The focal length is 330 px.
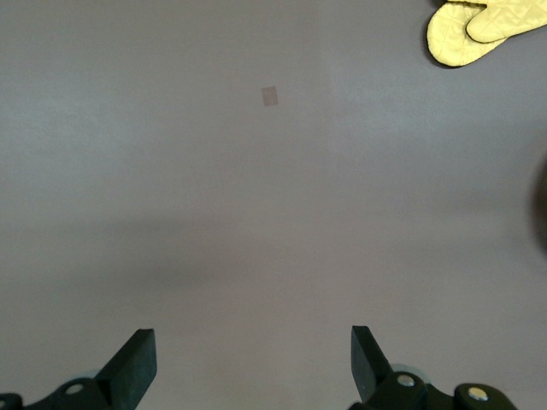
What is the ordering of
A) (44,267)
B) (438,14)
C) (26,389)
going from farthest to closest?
(26,389) > (44,267) > (438,14)

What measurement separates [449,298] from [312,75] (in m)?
0.470

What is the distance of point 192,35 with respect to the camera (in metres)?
0.530

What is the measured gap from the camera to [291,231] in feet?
1.910

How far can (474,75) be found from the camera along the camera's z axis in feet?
1.785

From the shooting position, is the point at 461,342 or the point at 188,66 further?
the point at 461,342

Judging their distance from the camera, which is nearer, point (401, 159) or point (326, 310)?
point (401, 159)

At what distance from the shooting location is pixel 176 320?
1.995 feet

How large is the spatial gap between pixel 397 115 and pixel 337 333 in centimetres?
40.4

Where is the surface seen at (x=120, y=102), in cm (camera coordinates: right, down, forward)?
(-25.8, -17.7, 54.4)

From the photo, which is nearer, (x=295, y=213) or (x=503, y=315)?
(x=295, y=213)

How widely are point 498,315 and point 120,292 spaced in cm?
70.0

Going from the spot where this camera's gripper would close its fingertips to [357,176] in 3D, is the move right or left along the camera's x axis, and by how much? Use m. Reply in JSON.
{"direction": "right", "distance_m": 0.150}

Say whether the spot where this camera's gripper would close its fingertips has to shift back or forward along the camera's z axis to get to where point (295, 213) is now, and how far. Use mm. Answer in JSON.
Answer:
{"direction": "forward", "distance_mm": 413}

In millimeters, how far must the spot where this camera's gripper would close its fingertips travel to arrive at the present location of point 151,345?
49

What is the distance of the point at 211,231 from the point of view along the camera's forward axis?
58.1 cm

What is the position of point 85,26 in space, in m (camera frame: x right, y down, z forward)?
(-0.305, -0.291, 0.525)

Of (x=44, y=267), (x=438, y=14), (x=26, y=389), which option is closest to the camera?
(x=438, y=14)

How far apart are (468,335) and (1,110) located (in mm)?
915

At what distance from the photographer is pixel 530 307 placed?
2.009 ft

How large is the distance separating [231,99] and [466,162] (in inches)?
16.35

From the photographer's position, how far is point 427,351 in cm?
62.4

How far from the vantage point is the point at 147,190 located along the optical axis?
568 millimetres

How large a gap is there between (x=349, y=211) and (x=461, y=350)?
351 mm

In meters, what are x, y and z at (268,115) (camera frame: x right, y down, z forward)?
(-0.012, -0.155, 0.551)

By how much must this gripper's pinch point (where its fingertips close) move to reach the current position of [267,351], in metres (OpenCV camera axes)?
(-0.005, 0.206, 0.456)

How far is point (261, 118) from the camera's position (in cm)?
55.1
